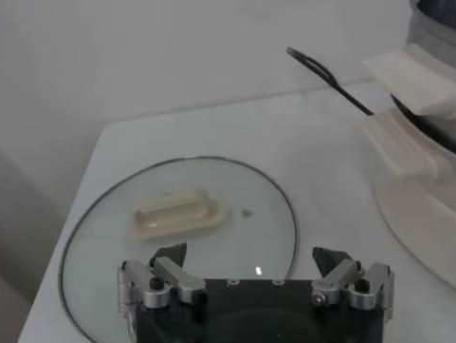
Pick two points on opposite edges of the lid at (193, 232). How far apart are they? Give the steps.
Physical size: about 28.1 cm
Edges: (60, 293), (282, 192)
Size in pixels = sqrt((282 - 60)^2 + (293 - 192)^2) = 244 px
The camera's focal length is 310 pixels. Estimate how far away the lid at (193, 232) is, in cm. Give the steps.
Distance = focal length * physical size / size in pixels = 310 * 28.1 / 244 = 35.7 cm
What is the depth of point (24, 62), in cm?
50.5
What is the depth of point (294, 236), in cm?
35.4
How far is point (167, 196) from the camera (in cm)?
33.5
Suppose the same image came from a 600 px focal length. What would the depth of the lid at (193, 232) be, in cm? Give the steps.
Distance = focal length * physical size / size in pixels = 600 * 28.1 / 244 = 69.1 cm
